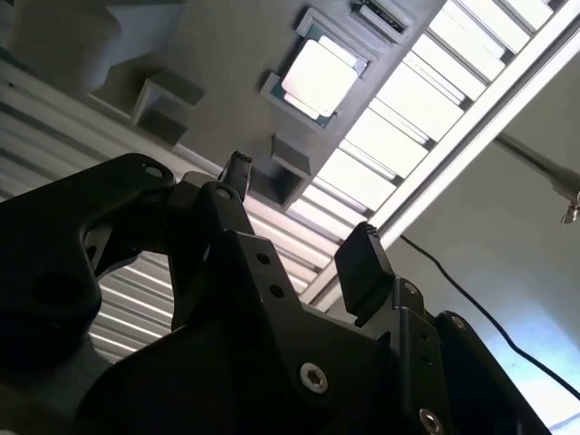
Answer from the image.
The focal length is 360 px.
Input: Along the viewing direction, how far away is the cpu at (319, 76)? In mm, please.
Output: 245 mm
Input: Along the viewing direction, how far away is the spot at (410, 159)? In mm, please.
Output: 301 mm
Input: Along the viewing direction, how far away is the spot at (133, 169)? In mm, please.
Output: 98 mm
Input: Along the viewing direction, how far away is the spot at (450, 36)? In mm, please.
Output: 252 mm
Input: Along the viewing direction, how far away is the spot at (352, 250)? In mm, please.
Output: 146 mm
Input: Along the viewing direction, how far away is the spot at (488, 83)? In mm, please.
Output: 270 mm
